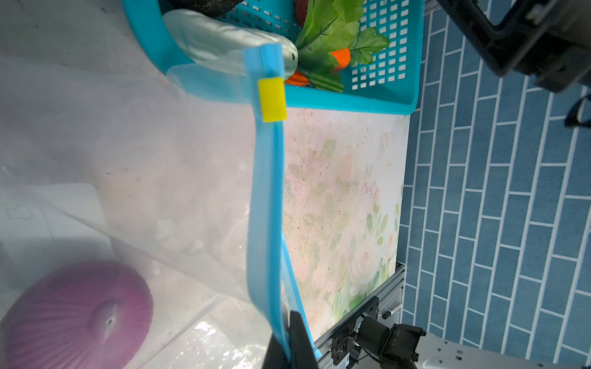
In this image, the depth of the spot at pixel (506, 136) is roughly 19.8 inches.
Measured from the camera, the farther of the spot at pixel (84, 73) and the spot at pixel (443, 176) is the spot at pixel (443, 176).
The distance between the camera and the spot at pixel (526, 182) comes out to 19.1 inches.
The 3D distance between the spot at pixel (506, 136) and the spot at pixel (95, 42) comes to 29.9 inches.
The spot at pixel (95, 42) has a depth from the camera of 5.9 inches.
